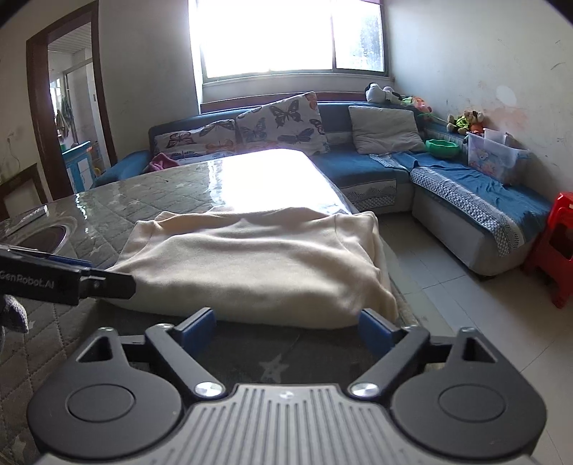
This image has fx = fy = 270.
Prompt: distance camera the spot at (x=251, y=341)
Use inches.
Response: 7.2 inches.

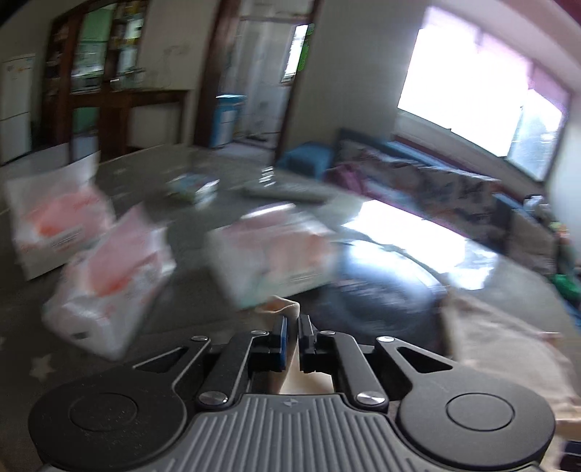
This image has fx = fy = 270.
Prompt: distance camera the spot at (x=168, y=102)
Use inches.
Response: 70.4 inches.

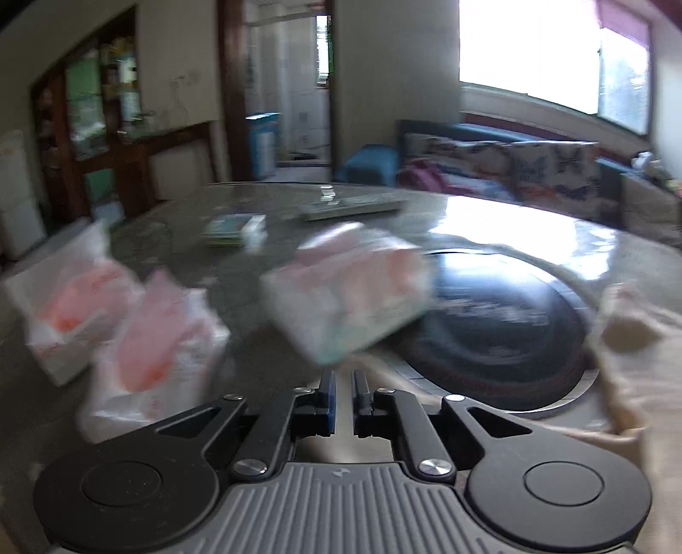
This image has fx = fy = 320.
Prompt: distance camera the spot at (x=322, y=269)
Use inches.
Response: 8.3 inches.

